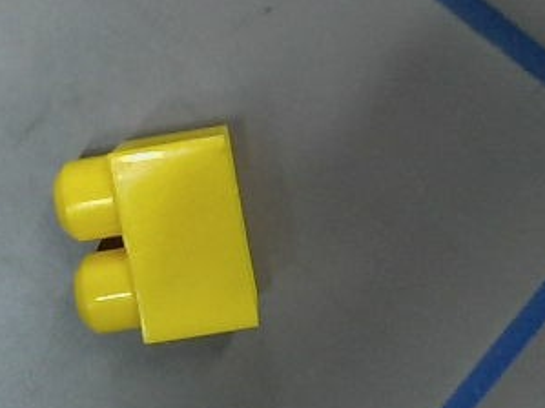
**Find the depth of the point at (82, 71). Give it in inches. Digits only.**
10.9

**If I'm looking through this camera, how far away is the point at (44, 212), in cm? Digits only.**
28.5

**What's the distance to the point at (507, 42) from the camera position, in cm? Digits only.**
27.8

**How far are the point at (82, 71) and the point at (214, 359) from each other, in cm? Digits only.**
10.9

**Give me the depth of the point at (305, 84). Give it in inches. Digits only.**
11.0

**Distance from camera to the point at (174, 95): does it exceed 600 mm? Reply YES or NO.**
NO

